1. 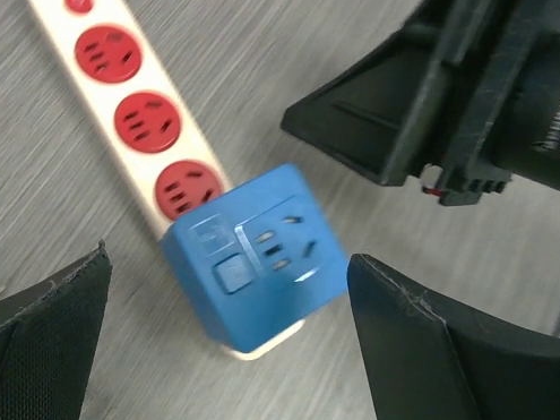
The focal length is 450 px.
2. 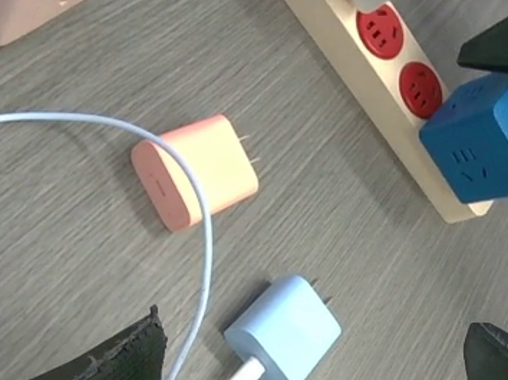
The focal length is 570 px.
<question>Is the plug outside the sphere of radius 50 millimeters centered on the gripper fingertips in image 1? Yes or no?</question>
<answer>No.</answer>
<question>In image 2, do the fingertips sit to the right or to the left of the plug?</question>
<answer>right</answer>
